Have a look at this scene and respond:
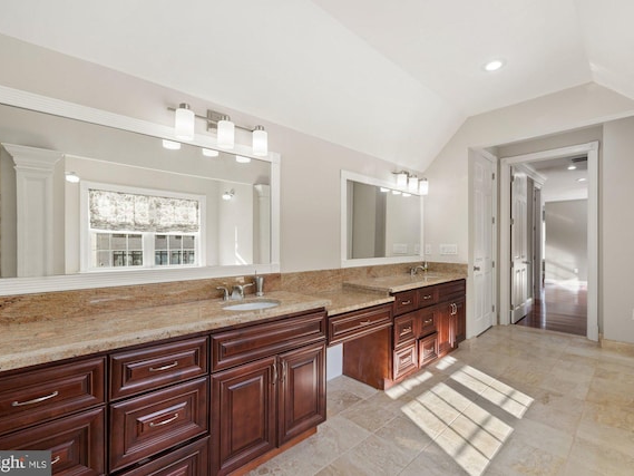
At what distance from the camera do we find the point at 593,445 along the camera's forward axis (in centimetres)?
177

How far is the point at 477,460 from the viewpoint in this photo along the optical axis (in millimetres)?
1696

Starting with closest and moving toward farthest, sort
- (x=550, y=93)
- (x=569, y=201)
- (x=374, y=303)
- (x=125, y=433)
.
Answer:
(x=125, y=433) < (x=374, y=303) < (x=550, y=93) < (x=569, y=201)

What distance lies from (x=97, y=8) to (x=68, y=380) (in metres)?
1.67

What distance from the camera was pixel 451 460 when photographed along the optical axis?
5.60 ft

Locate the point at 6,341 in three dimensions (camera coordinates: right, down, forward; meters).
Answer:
(-1.18, 0.40, 1.21)

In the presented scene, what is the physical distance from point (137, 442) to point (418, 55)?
304cm

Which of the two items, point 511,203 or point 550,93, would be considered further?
point 511,203

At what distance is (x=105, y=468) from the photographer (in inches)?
48.5

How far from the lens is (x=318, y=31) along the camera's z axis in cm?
202

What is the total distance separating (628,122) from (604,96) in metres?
0.71

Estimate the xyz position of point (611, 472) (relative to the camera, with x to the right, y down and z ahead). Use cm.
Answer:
(160, 127, 156)

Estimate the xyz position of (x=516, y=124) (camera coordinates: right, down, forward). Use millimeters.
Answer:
(2215, -1259, 3236)

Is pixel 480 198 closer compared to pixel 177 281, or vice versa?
pixel 177 281

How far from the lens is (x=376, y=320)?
2.39m

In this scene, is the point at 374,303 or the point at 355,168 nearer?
the point at 374,303

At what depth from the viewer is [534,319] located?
4611mm

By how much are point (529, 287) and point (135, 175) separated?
6.35m

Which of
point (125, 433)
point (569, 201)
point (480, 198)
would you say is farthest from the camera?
point (569, 201)

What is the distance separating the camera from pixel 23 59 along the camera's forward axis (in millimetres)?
1508

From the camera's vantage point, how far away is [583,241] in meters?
8.01

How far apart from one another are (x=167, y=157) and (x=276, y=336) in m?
1.29

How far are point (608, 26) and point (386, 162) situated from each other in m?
1.96
